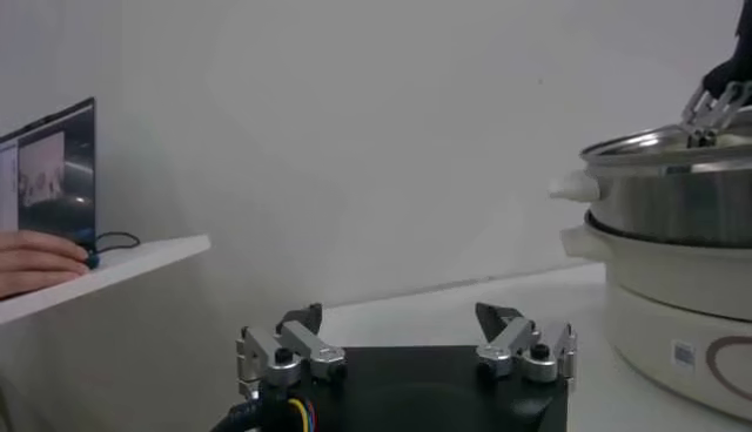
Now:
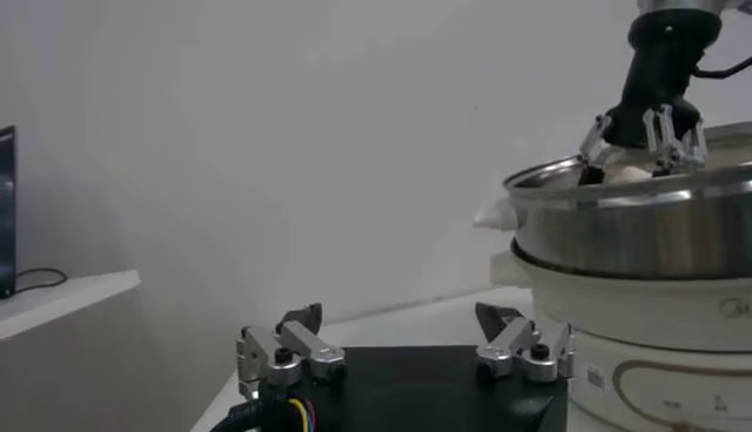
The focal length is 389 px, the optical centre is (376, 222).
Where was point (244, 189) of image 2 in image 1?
[304, 162]
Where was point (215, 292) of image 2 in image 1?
[272, 263]
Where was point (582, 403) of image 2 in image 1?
[667, 383]
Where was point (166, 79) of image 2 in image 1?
[232, 53]
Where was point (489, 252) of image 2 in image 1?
[548, 233]
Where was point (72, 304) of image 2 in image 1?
[155, 259]
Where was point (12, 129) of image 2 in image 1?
[92, 100]
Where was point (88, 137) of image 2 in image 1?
[159, 110]
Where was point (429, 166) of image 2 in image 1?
[490, 142]
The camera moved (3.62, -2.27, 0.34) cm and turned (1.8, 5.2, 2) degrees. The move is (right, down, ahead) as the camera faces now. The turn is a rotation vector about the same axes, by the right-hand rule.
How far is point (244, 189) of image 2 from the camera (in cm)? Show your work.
Match in image 1: (304, 162)
Lens distortion: small
Without the rotation = (304, 162) rotated by (-1.8, -5.2, -2) degrees = (265, 177)
Parallax in x = 265 - 244 = 21 px
Pixels from centre = 265 - 376 = -111 px
Depth = (focal length * move right - pixels from centre * move ahead) / parallax = (389 * 3.62 - (-111) * 0.34) / 21 = (1408.18 - (-37.74)) / 21 = 1445.92 / 21 = 68.9 cm
